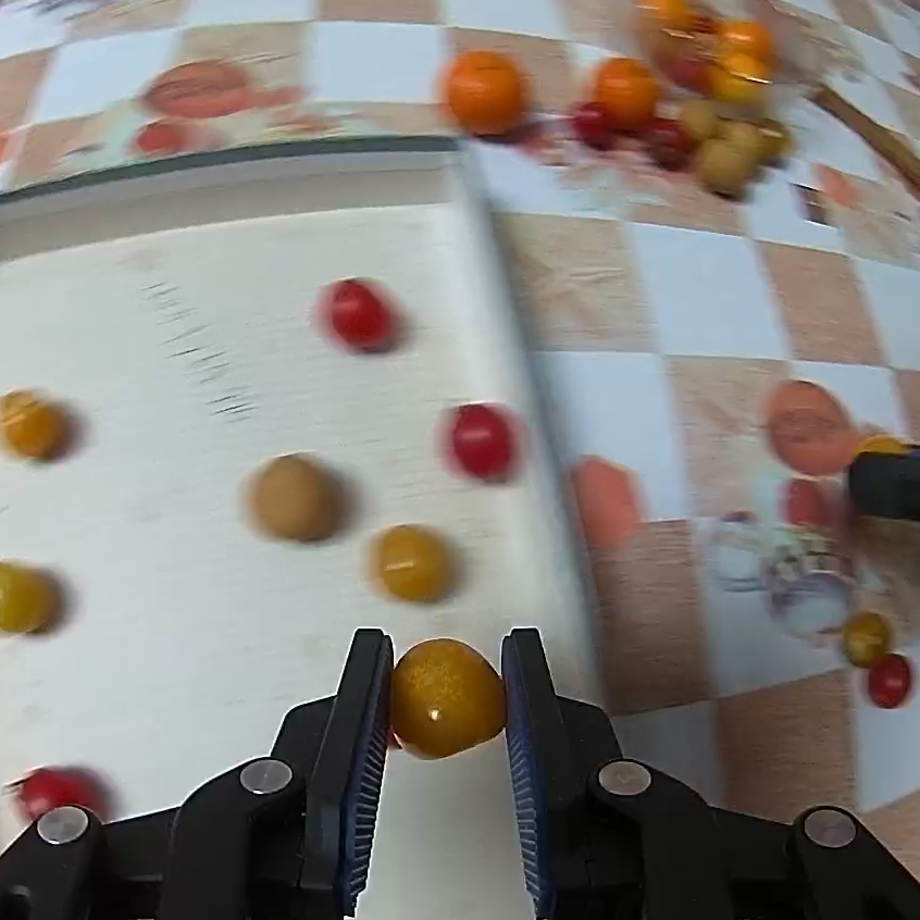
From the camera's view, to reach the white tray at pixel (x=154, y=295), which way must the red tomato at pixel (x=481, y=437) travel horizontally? Left.
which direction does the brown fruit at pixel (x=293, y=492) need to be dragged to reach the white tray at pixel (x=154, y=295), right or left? Left.
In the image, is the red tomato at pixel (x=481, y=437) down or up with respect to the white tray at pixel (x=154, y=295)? Down.
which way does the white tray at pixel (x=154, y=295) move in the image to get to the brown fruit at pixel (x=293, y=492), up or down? Down.
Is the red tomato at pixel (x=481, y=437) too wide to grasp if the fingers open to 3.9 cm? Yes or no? No.
